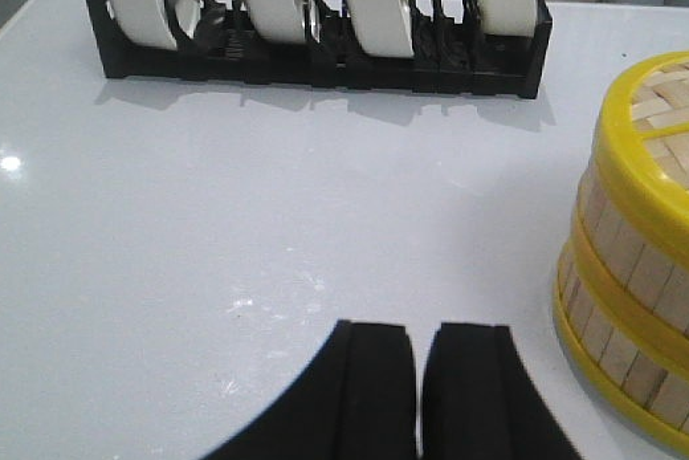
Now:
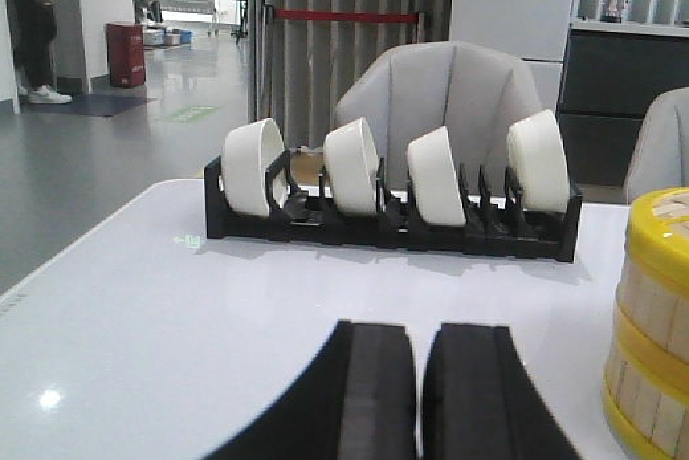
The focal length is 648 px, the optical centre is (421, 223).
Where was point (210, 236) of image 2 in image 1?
[109, 76]
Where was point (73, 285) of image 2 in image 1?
out of view
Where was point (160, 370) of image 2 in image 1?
[60, 284]
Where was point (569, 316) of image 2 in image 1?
[526, 178]
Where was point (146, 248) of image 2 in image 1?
[34, 96]
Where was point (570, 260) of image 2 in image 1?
[533, 95]
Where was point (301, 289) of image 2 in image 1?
[223, 153]
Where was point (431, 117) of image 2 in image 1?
out of view
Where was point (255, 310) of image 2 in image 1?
[168, 188]
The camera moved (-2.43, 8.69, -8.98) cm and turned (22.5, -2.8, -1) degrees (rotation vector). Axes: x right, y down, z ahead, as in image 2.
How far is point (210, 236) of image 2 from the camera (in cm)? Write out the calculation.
Same point in image 1: (109, 76)
Lens distortion: small
Corrected for the turn = (109, 76) rotated by (-22.5, 2.8, 1) degrees = (151, 329)
Parallax in y = 329 - 236 = 93 px
Pixels from centre = 329 - 223 = 106 px
Depth = (focal length * move down - pixels from centre * move ahead) / parallax = (648 * 8.69 - 106 * (-8.98)) / 93 = (5631.12 - (-951.88)) / 93 = 6583 / 93 = 70.8 cm
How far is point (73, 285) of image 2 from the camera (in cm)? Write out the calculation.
Same point in image 1: out of view, so can't triangulate
Estimated depth: about 58.3 cm
